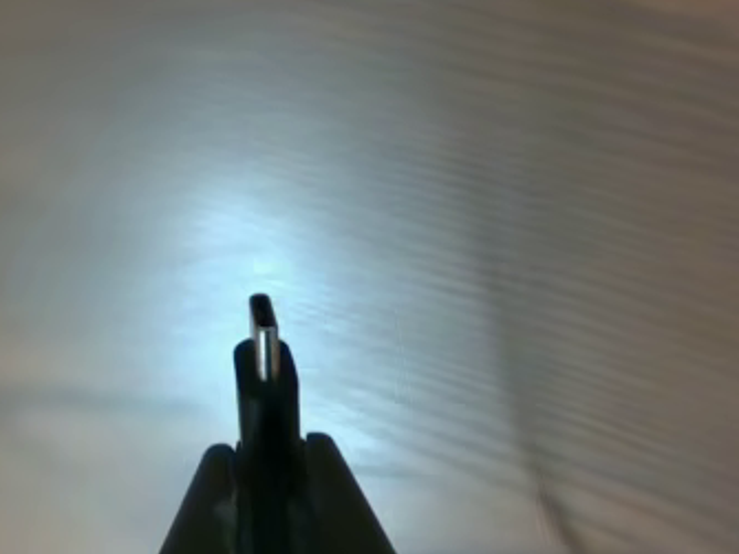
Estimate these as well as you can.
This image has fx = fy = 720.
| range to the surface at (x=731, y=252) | 23.7cm |
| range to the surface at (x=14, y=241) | 25.9cm |
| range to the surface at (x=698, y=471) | 27.2cm |
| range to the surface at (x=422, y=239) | 24.4cm |
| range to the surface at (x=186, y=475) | 30.0cm |
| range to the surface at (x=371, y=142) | 23.1cm |
